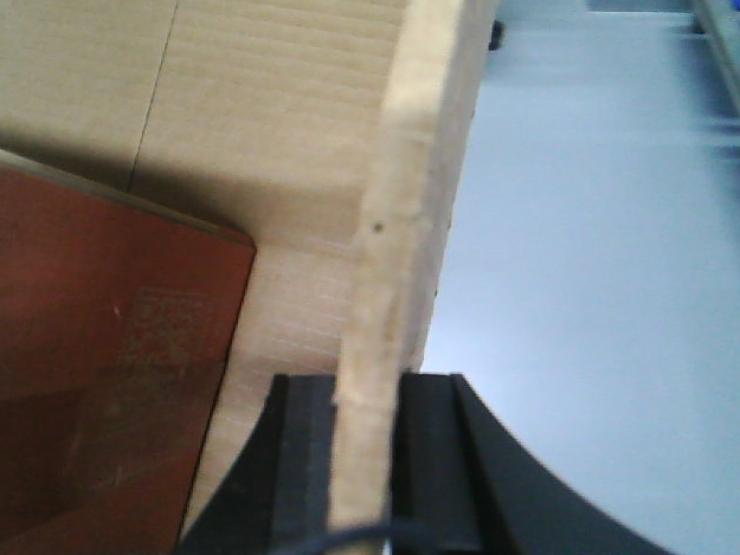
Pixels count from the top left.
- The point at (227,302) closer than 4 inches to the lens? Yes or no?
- No
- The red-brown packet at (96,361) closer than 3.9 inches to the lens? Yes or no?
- No
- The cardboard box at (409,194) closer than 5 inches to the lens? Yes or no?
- Yes
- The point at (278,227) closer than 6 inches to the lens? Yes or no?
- No
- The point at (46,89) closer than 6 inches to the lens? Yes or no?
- No
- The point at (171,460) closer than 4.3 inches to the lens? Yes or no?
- No
